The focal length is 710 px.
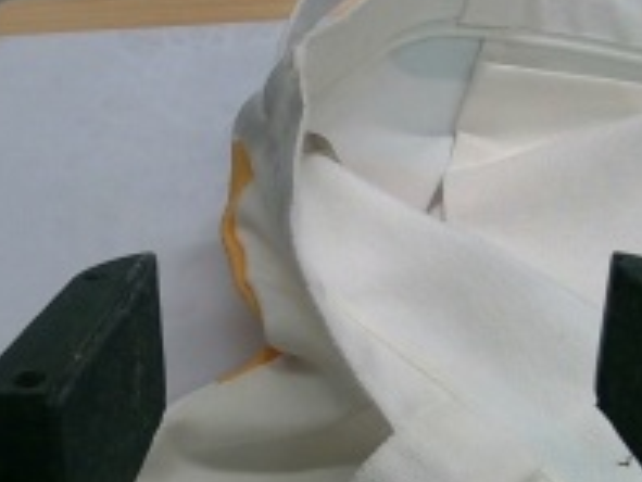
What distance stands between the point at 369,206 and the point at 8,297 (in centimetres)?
13.6

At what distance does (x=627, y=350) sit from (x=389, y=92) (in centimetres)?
20.2

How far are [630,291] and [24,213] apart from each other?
0.25 m

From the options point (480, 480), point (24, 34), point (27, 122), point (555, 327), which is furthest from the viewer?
point (24, 34)

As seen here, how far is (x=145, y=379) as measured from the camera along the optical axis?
0.09 meters

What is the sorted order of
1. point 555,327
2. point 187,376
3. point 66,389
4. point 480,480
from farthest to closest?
point 187,376 → point 555,327 → point 480,480 → point 66,389

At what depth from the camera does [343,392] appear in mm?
190

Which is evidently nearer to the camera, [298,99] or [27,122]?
[298,99]

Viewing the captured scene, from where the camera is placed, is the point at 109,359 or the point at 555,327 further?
the point at 555,327

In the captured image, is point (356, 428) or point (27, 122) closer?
point (356, 428)

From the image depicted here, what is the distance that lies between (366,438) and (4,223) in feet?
0.57

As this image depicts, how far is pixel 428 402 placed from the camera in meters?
0.16

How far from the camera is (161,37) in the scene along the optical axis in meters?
0.40

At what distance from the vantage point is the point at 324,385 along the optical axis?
19.3cm

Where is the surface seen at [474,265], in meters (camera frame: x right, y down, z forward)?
(0.041, 0.007, 0.192)

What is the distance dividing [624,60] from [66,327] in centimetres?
27.9

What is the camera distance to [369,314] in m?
0.18

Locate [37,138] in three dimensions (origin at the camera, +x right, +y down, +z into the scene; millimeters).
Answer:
(-129, -46, 320)

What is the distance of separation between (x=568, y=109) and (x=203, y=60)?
19.1 cm

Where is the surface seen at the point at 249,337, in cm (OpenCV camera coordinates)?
(-2.5, 3.4, 24.6)

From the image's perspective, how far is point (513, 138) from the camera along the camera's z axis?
0.30 metres

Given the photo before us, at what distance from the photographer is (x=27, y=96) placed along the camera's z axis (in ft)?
1.13

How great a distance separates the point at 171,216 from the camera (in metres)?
0.29
